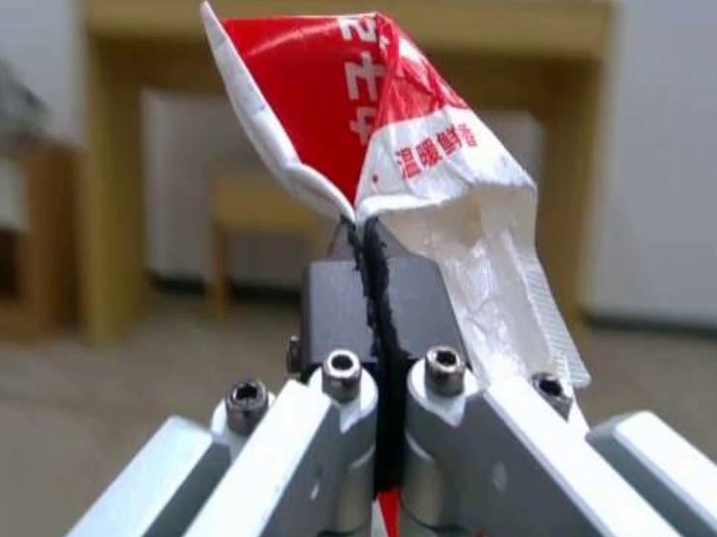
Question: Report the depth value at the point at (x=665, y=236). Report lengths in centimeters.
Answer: 174.2 cm

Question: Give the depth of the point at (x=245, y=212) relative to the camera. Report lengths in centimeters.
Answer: 147.7 cm

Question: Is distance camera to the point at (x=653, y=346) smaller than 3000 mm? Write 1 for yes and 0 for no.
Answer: 1

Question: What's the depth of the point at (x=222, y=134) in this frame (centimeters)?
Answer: 168.3 cm

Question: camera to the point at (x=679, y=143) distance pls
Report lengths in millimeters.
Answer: 1683 mm

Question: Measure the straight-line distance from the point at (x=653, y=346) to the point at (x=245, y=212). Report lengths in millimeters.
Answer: 1404 mm

